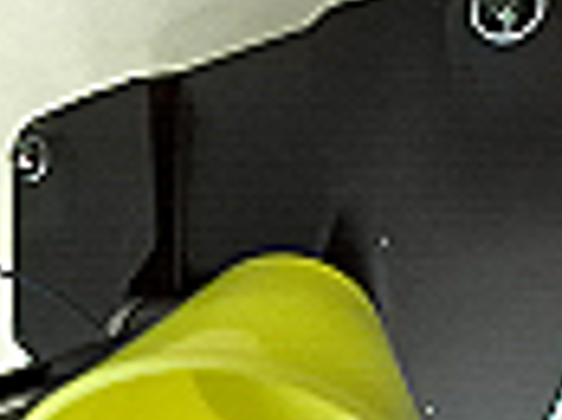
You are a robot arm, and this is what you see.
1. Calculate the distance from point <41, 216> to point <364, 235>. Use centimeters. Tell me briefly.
The distance is about 40.9 centimetres.
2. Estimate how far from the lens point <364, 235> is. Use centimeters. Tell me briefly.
The depth is 47.4 centimetres.
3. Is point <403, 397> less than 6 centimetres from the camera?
nope
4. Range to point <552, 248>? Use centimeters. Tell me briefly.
Depth: 40.4 centimetres.
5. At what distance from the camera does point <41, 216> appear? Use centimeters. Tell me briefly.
Looks like 69.2 centimetres.
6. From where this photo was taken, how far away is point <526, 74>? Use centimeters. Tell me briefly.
42.3 centimetres, roughly.
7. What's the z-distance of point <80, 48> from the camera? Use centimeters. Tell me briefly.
Its depth is about 106.3 centimetres.
